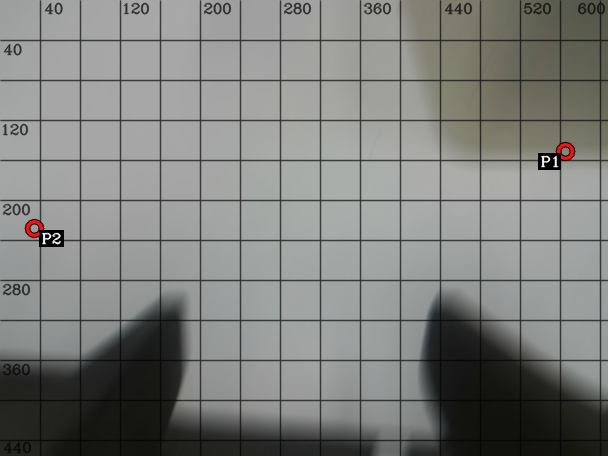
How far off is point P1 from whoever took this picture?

16.3 in

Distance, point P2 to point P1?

14.5 in

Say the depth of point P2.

15.0 in

